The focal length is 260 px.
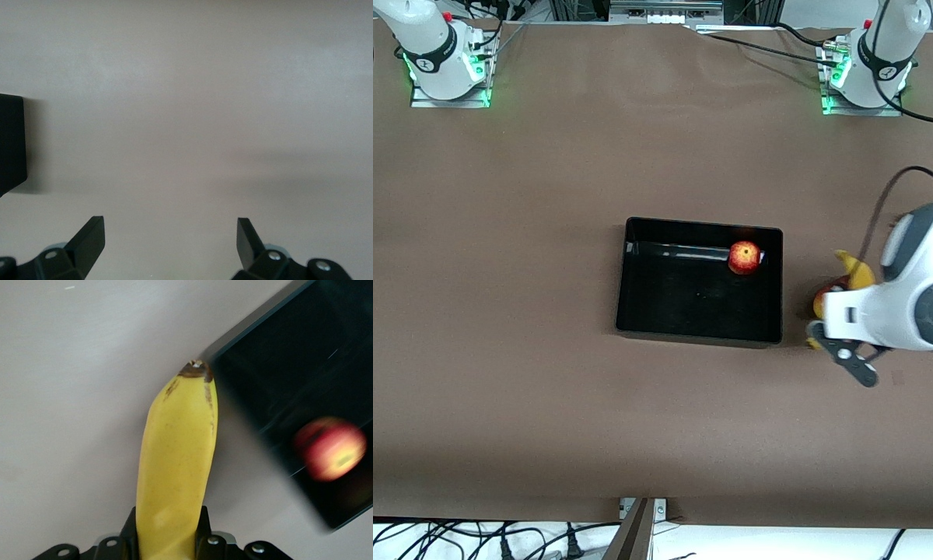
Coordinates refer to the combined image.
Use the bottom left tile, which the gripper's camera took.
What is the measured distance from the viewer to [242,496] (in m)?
0.374

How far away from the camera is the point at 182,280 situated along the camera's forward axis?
27.6 centimetres

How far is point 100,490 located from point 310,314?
0.343 m

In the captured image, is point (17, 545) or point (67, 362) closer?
point (67, 362)

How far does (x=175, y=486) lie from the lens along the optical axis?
12.7 cm

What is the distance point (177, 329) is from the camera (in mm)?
291

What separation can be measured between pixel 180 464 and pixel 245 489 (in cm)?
27.3

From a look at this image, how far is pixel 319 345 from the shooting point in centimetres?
31.6

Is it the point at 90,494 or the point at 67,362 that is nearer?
the point at 67,362

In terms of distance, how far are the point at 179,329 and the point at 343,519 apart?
1.013ft

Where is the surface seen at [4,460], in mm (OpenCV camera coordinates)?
(-223, 50, 313)

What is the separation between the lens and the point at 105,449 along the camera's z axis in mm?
325

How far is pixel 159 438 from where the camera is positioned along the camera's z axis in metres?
0.126

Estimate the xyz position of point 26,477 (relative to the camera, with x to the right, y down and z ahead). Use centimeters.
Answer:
(-20.3, 7.3, 32.4)

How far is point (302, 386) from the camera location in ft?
1.086

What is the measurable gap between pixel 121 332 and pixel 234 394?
0.496ft

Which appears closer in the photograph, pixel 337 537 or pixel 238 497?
pixel 238 497
